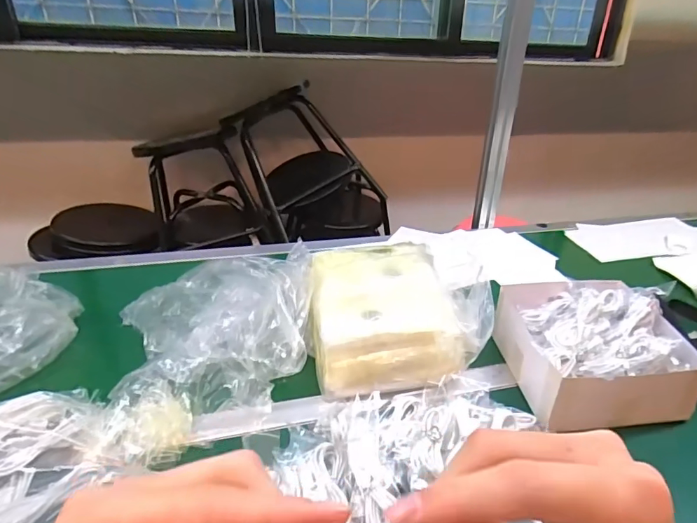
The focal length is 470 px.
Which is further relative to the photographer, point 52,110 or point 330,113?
point 52,110

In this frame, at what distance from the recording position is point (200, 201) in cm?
157.2

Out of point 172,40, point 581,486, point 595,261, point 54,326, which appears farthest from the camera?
point 172,40

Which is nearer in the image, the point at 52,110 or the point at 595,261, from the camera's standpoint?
the point at 595,261

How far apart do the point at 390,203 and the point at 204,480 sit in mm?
1341

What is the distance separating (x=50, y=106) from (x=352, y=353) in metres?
2.16

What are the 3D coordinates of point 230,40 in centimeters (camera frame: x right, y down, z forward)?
(-39.7, -75.2, 164.5)

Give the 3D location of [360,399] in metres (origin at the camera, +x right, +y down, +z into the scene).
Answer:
(0.015, 0.158, 0.536)

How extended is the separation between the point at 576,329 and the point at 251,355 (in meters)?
0.42

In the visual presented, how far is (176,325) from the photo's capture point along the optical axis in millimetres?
708

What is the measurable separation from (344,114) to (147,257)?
29.27 inches

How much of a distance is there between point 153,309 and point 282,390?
240mm

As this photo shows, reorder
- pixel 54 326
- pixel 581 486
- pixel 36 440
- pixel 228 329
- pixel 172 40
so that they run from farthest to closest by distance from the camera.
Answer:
pixel 172 40, pixel 54 326, pixel 228 329, pixel 36 440, pixel 581 486

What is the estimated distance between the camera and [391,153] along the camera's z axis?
1361 millimetres

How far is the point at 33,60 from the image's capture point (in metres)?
1.88

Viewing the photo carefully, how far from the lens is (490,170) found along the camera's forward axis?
1007 mm

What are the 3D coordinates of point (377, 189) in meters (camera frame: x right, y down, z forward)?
(0.097, -0.233, 1.525)

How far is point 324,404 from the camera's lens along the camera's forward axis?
24.09 inches

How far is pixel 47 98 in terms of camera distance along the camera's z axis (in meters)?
2.13

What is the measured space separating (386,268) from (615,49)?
1.82 m

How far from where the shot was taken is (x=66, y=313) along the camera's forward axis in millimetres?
730

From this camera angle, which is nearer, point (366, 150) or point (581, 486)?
point (581, 486)

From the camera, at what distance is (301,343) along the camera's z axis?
0.59 meters
